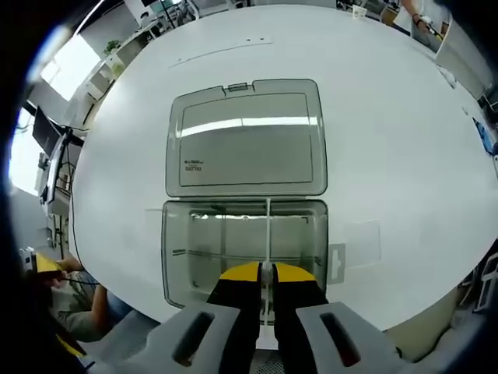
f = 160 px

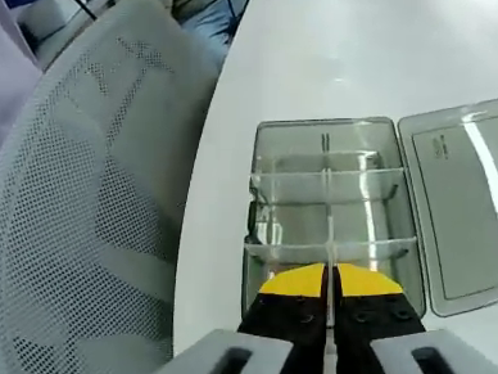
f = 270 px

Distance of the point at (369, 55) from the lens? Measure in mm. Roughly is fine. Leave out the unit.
300

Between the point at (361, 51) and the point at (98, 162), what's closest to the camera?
point at (98, 162)

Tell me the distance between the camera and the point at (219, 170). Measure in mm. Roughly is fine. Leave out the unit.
273

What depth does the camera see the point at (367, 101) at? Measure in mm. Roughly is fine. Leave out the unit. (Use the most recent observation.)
266

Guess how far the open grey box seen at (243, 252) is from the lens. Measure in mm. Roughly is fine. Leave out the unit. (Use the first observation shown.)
173

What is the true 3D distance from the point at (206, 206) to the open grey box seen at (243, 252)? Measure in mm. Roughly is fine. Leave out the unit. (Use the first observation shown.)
66

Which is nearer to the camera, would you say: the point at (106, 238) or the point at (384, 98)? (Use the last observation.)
point at (106, 238)

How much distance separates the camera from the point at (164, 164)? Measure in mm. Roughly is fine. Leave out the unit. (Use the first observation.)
220

